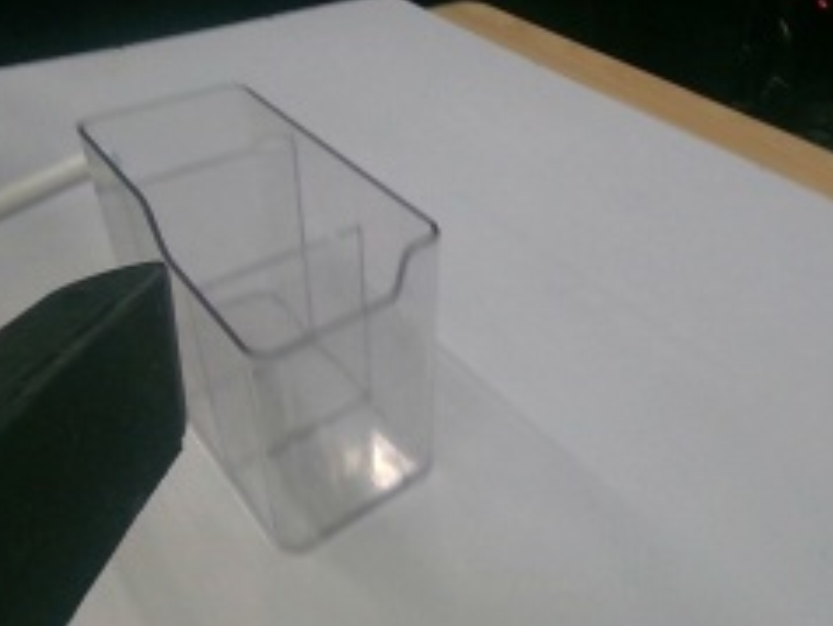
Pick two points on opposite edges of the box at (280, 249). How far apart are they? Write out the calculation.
True size ≈ 16.1 cm
Edges: (207, 88), (392, 495)
Apparent size = sqrt((392 - 207)^2 + (495 - 88)^2) = 447 px
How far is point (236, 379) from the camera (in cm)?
20.2
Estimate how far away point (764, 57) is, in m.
2.138
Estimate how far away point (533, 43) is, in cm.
68.2
